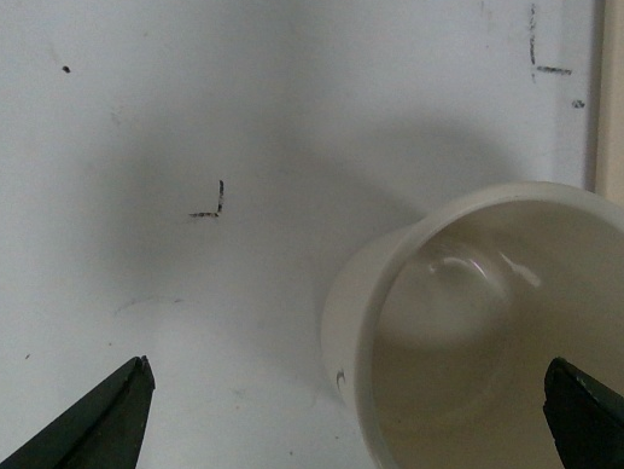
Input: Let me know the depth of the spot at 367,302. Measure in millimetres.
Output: 110 millimetres.
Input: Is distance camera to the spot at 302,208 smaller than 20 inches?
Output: Yes.
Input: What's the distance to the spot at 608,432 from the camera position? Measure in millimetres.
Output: 82 millimetres.
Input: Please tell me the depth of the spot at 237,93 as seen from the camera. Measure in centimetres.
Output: 19.8 centimetres.
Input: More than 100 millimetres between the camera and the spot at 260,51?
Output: Yes.
